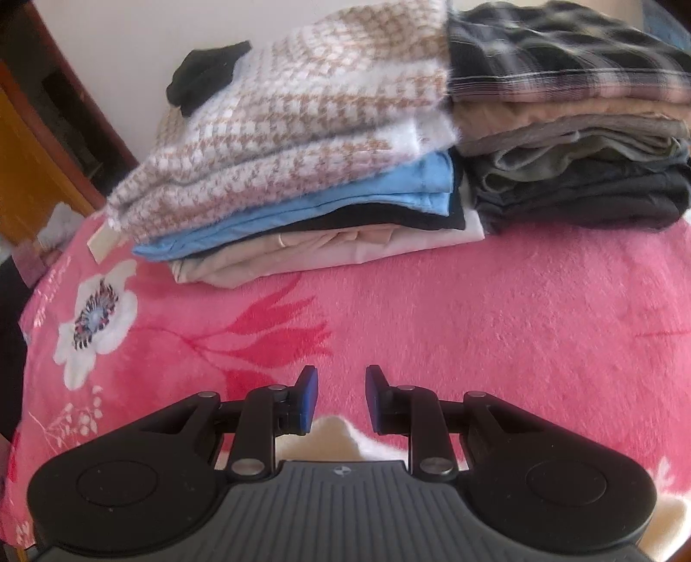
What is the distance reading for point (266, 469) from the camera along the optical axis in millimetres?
57

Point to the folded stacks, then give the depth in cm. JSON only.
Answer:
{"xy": [302, 143], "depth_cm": 17.5}

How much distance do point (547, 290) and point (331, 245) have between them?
16.6cm

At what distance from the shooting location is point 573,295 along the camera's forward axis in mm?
185

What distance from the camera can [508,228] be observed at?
0.24 m

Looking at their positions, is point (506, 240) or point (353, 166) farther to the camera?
point (506, 240)

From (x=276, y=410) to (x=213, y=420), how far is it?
0.065ft

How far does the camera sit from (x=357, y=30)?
0.18m

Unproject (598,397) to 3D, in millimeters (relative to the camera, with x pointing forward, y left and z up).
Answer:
(144, -153, -60)

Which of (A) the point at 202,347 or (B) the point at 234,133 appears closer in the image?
(B) the point at 234,133

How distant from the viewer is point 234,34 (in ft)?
2.69

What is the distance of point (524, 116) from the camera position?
15.3 cm

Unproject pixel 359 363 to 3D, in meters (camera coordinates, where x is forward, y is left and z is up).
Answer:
(0.222, -0.011, -0.045)

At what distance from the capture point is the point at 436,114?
0.16 metres

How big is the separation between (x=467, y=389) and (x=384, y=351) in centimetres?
6.3

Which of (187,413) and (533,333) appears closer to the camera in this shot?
(187,413)

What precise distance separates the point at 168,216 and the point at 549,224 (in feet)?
1.00

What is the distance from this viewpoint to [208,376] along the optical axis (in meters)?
0.25
